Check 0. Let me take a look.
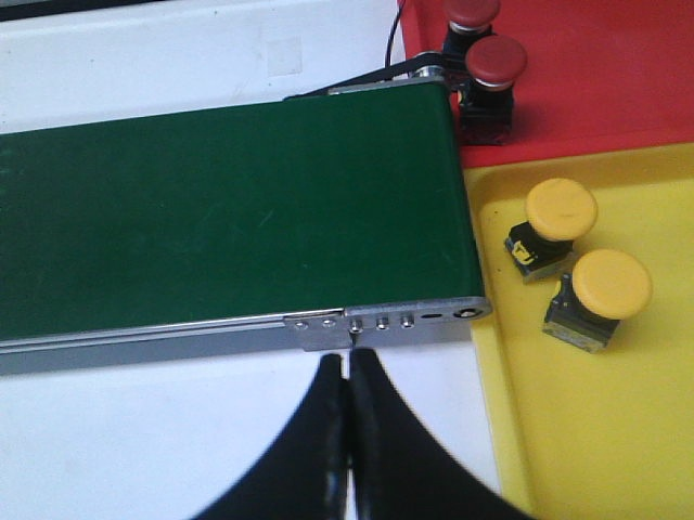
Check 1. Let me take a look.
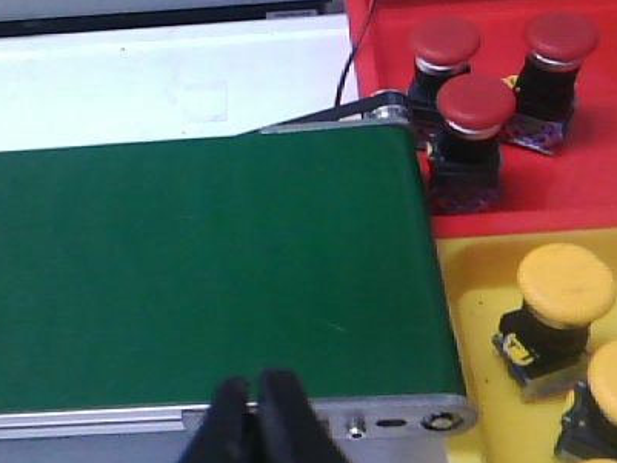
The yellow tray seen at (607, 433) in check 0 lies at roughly 0.313 metres from the camera.
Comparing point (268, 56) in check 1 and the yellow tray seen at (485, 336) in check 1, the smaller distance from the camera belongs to the yellow tray seen at (485, 336) in check 1.
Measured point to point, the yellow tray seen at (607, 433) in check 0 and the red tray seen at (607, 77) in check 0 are 0.271 metres apart.
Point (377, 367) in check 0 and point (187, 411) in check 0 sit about 0.278 metres from each other.
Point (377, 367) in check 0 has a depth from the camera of 0.103 metres.
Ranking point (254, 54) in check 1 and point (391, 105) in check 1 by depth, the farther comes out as point (254, 54) in check 1.
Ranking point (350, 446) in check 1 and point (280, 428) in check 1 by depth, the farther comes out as point (350, 446) in check 1.
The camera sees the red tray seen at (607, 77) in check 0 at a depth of 0.423 metres.
